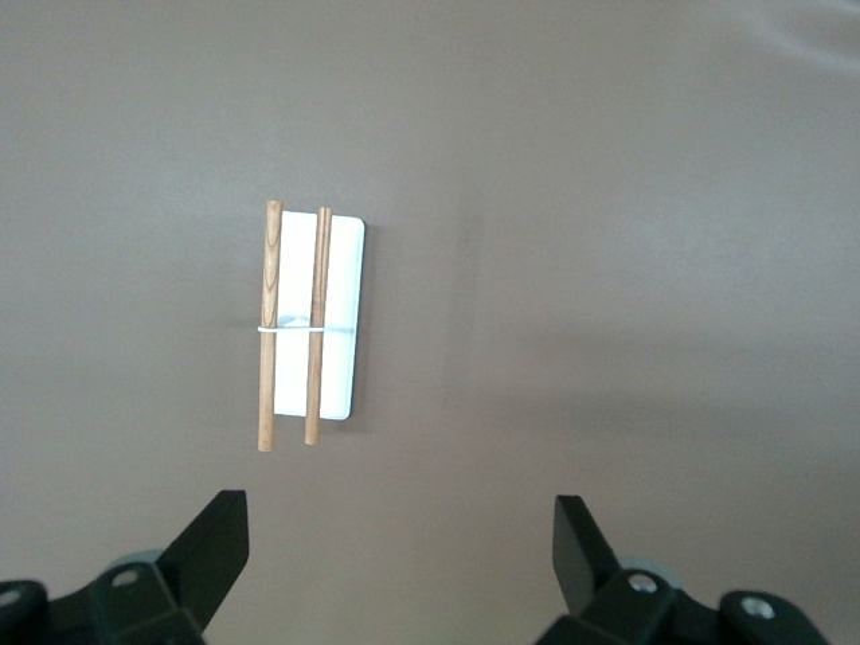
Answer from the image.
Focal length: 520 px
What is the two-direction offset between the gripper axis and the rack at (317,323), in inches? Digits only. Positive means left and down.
+4.2, -1.4

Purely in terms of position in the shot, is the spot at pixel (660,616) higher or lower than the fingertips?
lower

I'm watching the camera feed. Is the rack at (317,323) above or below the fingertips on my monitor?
above

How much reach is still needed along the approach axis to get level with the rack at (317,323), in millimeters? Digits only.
360

